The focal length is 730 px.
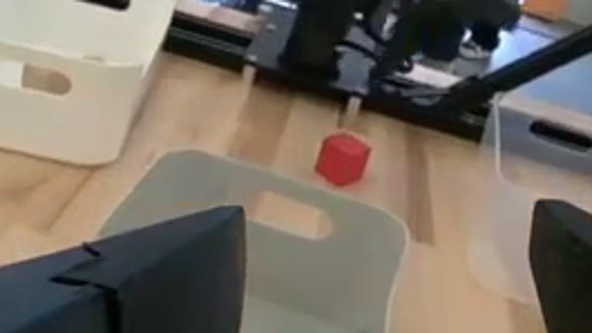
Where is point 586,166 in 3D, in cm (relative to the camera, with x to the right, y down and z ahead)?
(26.3, 0.0, 64.7)

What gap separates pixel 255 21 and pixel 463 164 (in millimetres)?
300

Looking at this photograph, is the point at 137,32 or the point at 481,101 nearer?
the point at 137,32

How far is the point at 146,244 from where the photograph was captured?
87 millimetres

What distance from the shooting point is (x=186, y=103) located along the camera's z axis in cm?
63.4

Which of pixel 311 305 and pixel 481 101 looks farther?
pixel 481 101

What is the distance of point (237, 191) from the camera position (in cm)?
40.6

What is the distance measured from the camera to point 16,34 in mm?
597

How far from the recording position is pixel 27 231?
1.427 ft

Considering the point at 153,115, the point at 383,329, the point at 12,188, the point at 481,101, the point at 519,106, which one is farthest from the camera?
the point at 481,101

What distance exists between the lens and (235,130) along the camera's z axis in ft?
2.021

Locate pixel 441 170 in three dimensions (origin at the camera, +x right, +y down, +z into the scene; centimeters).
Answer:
(13.1, 0.3, 64.9)

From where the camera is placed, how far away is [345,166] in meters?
0.576

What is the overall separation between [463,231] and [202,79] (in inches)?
11.12

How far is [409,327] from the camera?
450 mm

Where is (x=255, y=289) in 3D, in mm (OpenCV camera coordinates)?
(-23, 70, 427)

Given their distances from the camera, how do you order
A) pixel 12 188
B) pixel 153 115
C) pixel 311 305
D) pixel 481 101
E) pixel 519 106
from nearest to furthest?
1. pixel 311 305
2. pixel 12 188
3. pixel 153 115
4. pixel 519 106
5. pixel 481 101

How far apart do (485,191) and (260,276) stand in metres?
0.192

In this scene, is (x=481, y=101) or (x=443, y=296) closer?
(x=443, y=296)

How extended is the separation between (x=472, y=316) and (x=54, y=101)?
0.306 m

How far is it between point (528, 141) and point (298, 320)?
33.6cm

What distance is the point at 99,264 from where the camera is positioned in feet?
0.247
